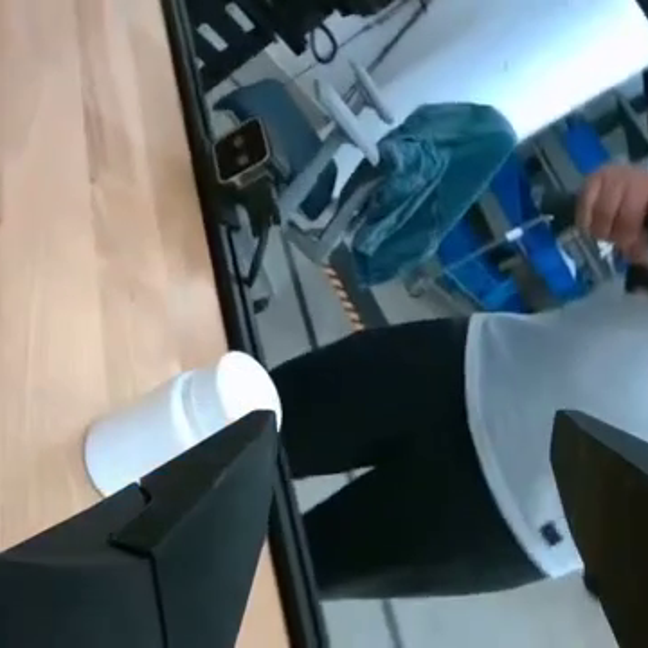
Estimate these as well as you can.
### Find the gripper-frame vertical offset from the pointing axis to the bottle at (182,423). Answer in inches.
The gripper should go 2.0 inches down.

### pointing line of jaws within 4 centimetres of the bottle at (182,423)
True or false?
False.

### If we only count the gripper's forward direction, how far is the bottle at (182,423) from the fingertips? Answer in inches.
3.7 inches along the approach axis.

